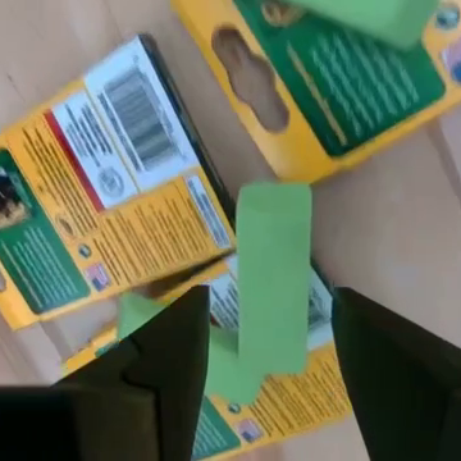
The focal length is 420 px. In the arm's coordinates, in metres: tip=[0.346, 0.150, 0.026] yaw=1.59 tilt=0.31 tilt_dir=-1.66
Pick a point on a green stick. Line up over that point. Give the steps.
Green stick: pixel (273, 277)
Where the gripper would land: (280, 285)
Gap right in the image ≈ -0.003 m
Gap up in the image ≈ 0.002 m
Image right, in the arm's axes = (cos(yaw), sin(yaw)) = (cos(1.59), sin(1.59)) = (-0.019, 1.000)
Image up, in the arm's axes = (-sin(yaw), cos(yaw)) = (-1.000, -0.019)
Move = gap right × image right + gap up × image up = -0.003 × (-0.019, 1.000) + 0.002 × (-1.000, -0.019) = (-0.002, -0.003) m
Target = tip + move = (0.346, 0.150) + (-0.002, -0.003) = (0.344, 0.147) m
Distance to move = √((-0.002)² + (-0.003)²) = 0.004 m
Lined up before moving (within 0.02 m)? 0.004 < 0.02, so yes
